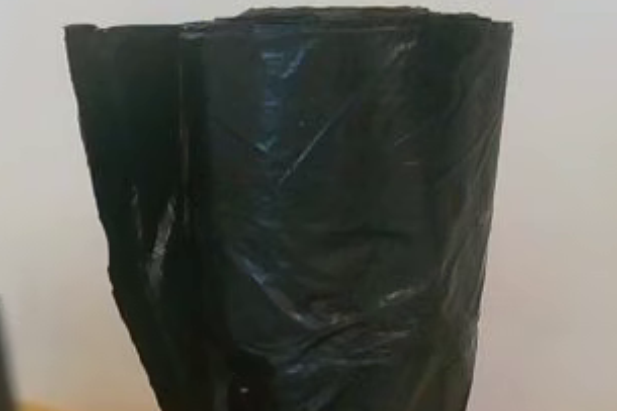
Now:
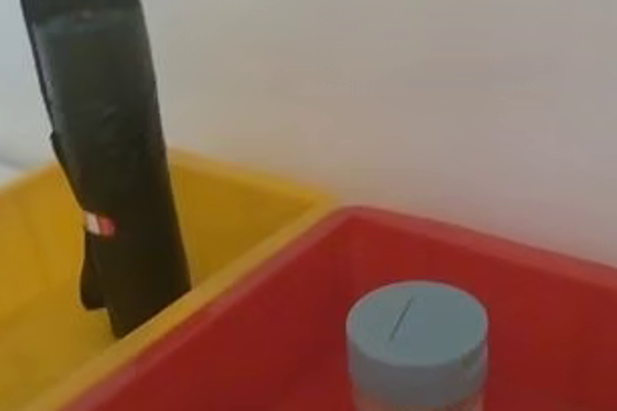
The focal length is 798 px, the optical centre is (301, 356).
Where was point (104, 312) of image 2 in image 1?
out of view
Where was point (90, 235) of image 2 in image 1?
out of view
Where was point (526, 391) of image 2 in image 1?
out of view
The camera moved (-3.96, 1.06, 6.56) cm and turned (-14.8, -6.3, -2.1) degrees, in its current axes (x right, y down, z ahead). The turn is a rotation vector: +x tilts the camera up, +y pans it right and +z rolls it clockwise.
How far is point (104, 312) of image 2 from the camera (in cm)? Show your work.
In image 1: out of view, so can't triangulate
Depth ≈ 45.2 cm
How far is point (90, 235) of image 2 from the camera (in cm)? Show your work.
In image 1: out of view, so can't triangulate
Depth ≈ 38.3 cm
